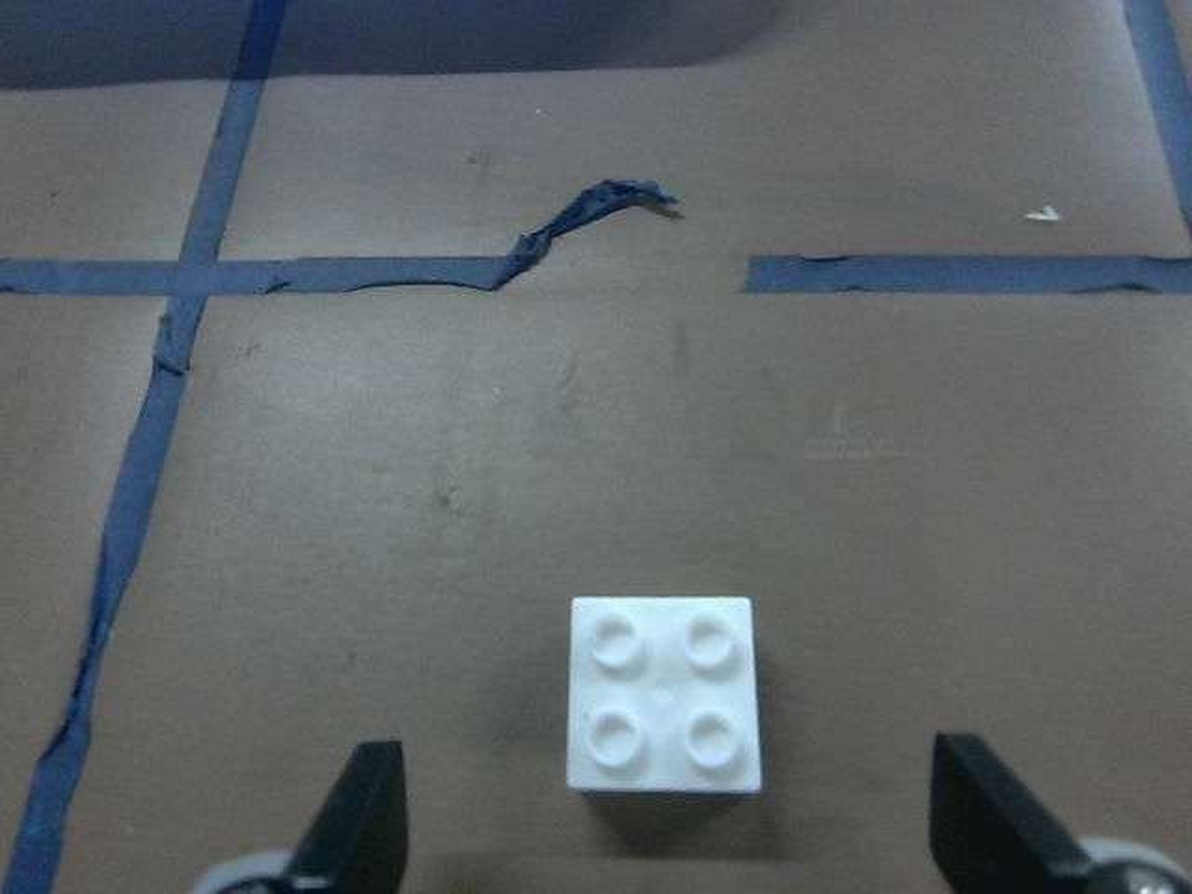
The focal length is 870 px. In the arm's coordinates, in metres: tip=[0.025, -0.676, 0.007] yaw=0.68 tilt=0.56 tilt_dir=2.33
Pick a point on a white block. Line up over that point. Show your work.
White block: pixel (663, 669)
Going straight down, the gripper lands at: (663, 758)
Error right in the image: about 0.001 m
Error up in the image: about 0.012 m
Image right, in the arm's axes = (cos(yaw), sin(yaw)) = (cos(0.68), sin(0.68)) = (0.778, 0.629)
Image up, in the arm's axes = (-sin(yaw), cos(yaw)) = (-0.629, 0.778)
Move = error right * image right + error up * image up = 0.001 * (0.778, 0.629) + 0.012 * (-0.629, 0.778) = (-0.007, 0.010) m
Goal = tip + move = (0.025, -0.676) + (-0.007, 0.010) = (0.018, -0.666) m
Length of the move = sqrt((-0.007)^2 + 0.010^2) = 0.012 m
Already lined up (within 0.02 m)? 0.012 < 0.02, so yes
